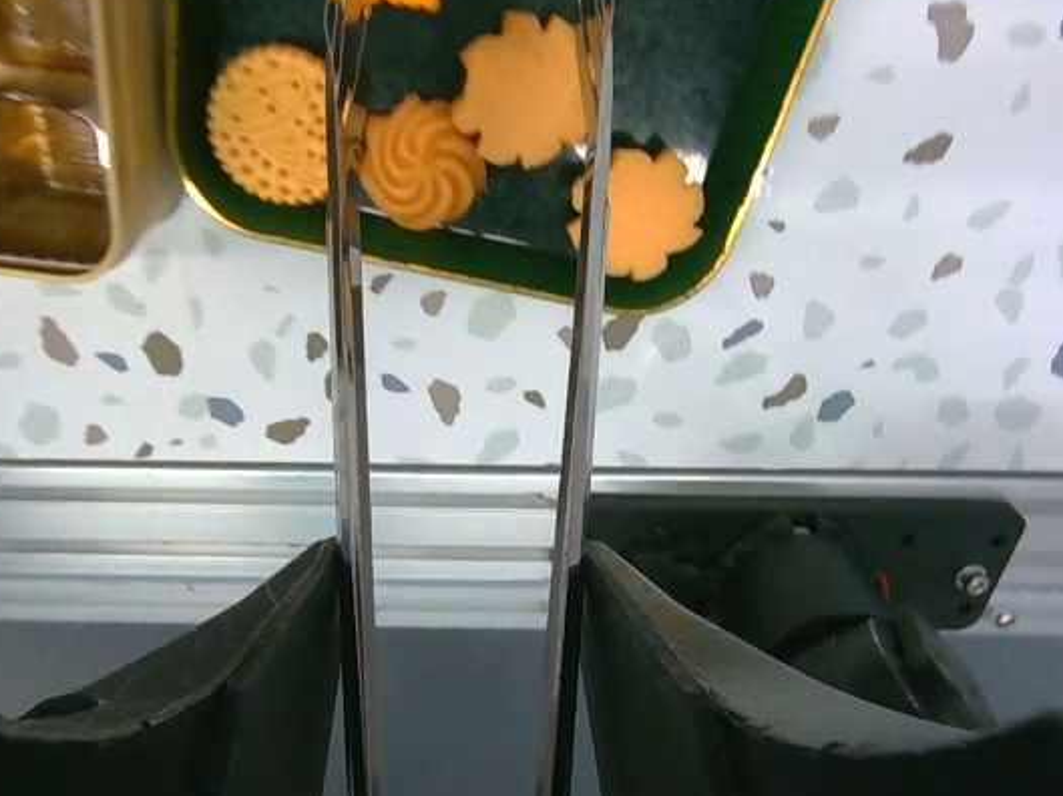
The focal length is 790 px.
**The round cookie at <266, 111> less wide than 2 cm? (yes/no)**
no

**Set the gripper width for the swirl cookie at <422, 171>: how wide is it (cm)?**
3.5 cm

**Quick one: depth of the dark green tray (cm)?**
24.4 cm

